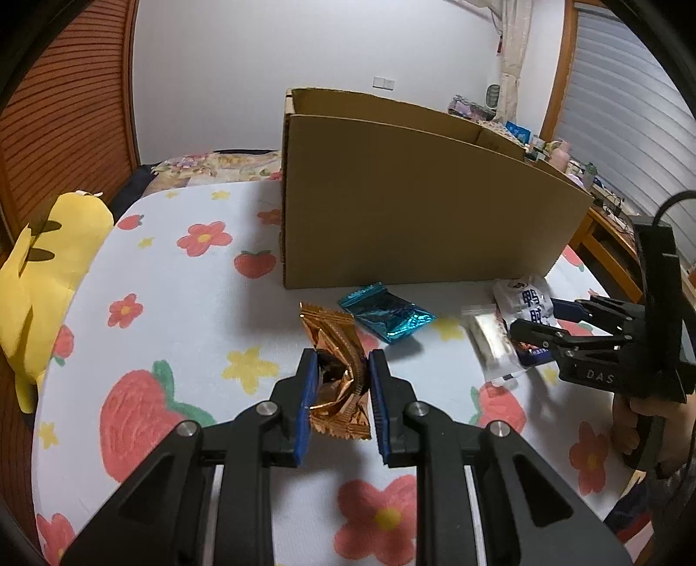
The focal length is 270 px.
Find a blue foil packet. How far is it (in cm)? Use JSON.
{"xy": [385, 313], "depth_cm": 17.3}
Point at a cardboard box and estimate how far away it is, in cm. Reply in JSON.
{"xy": [392, 193], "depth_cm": 14.7}
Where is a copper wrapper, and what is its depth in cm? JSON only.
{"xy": [339, 409], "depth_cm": 10.5}
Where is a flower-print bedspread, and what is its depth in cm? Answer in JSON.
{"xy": [182, 321], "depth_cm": 15.6}
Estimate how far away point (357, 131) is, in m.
0.116
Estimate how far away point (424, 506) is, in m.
0.042
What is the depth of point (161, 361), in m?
0.133
